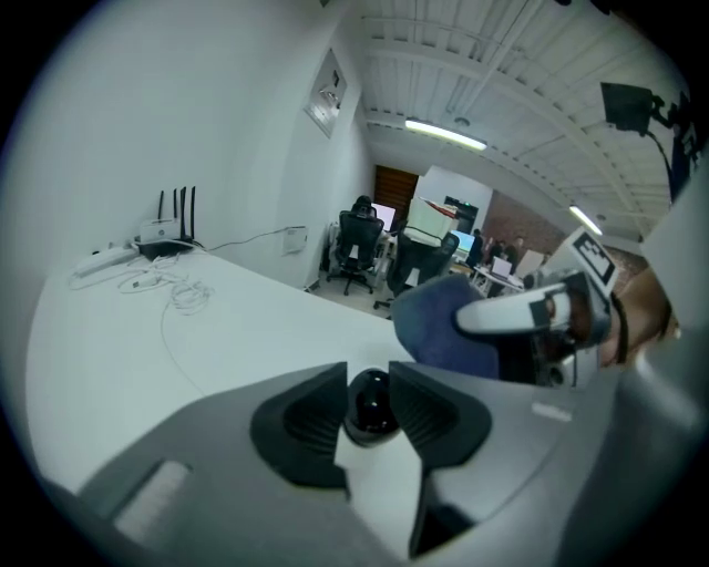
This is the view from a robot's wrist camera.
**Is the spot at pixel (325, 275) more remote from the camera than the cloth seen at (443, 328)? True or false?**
true

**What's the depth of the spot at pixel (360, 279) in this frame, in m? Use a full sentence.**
Measured from the camera, the spot at pixel (360, 279) is 2.412 meters away.

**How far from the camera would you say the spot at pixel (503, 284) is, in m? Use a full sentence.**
From the lens, the spot at pixel (503, 284) is about 1.766 meters away.

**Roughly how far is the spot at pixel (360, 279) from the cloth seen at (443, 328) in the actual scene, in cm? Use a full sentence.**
The spot at pixel (360, 279) and the cloth seen at (443, 328) sit about 228.9 centimeters from each other.

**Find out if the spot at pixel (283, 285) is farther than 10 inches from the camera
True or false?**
true

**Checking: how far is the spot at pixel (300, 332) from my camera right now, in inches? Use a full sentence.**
From where the picture was taken, the spot at pixel (300, 332) is about 11.6 inches away.

